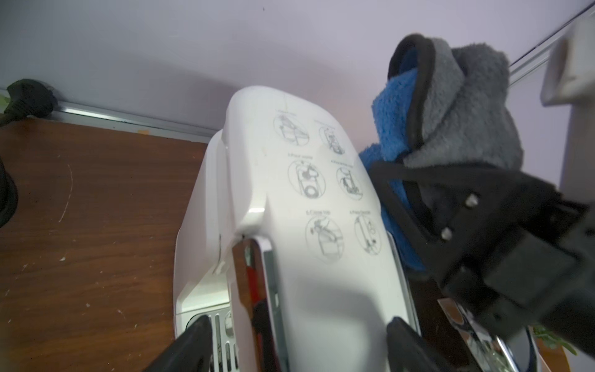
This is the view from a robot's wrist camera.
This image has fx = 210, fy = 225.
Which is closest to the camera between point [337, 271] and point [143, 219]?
point [337, 271]
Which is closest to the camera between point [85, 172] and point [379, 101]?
point [379, 101]
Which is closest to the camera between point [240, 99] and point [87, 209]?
point [240, 99]
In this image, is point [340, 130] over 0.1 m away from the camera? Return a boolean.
true
